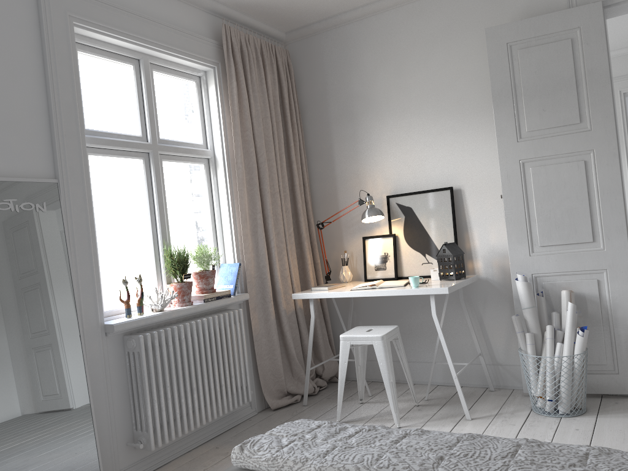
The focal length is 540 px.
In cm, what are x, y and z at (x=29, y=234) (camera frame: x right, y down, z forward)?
(-127, 0, 244)

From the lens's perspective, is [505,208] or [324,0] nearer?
[505,208]

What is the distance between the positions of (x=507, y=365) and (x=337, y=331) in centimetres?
130

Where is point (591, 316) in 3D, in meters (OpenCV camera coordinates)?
(1.67, 0.50, 3.28)

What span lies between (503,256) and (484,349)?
660mm

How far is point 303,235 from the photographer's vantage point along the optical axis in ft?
13.5

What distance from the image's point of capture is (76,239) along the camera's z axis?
2.65m

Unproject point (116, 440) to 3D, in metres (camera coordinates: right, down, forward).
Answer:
(-1.00, 1.05, 2.76)

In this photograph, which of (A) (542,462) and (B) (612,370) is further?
(B) (612,370)

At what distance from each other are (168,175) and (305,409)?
5.86ft

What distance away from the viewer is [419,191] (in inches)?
154

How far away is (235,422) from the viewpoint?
349cm

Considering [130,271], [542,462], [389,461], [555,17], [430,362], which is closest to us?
[542,462]

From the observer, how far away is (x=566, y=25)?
10.7 ft

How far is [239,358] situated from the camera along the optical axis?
3438 mm

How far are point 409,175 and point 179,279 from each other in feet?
5.87

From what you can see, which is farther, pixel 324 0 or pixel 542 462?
pixel 324 0

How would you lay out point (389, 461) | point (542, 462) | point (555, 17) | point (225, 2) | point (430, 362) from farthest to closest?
point (430, 362), point (225, 2), point (555, 17), point (389, 461), point (542, 462)

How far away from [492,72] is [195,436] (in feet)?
9.48

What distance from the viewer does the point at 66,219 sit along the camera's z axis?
8.57 feet

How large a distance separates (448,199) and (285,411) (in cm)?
182

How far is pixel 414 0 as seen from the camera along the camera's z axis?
12.6ft

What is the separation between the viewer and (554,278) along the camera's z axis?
3.36 metres
